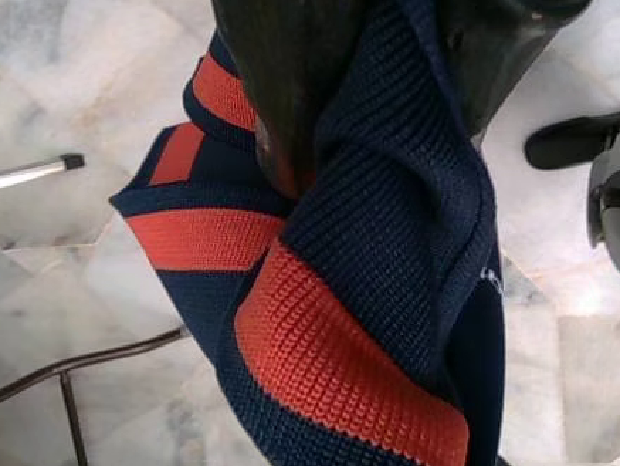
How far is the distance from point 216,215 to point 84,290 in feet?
3.476

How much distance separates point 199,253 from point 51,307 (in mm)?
1116

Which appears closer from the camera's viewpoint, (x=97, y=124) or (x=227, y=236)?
(x=227, y=236)

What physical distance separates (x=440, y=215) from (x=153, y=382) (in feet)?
3.812

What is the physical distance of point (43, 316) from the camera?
111.8cm

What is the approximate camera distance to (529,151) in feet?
2.584

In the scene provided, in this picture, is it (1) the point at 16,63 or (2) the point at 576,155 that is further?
(1) the point at 16,63

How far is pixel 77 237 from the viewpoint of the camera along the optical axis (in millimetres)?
1033

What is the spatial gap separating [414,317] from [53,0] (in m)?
0.983

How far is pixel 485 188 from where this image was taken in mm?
65

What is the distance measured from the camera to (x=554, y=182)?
0.808 meters

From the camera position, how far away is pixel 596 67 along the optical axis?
2.420 ft

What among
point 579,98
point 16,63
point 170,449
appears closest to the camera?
point 579,98

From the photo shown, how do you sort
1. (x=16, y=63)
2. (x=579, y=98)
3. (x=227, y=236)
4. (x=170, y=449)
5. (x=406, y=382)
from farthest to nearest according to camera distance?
(x=170, y=449), (x=16, y=63), (x=579, y=98), (x=227, y=236), (x=406, y=382)

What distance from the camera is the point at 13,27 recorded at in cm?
90.6

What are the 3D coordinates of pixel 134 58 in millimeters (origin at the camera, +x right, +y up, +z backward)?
(-275, 272, -885)

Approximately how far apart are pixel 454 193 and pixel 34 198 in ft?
3.554

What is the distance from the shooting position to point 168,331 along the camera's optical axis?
3.424 ft

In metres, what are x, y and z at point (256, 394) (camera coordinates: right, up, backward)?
(-0.006, -0.017, -0.061)

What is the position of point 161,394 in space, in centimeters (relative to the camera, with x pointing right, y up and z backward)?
(-29.7, -32.3, -114.5)

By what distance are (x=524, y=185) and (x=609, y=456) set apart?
1.828ft

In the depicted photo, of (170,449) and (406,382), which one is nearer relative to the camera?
(406,382)

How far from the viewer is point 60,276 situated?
1.073 metres
